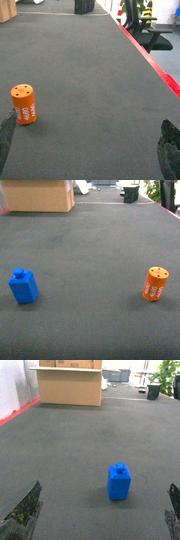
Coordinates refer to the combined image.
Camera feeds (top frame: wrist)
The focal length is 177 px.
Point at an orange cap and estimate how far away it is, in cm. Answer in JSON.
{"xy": [23, 104], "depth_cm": 34.8}
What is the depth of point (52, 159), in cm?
31.5
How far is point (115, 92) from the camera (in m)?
0.498
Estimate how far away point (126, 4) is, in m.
1.997
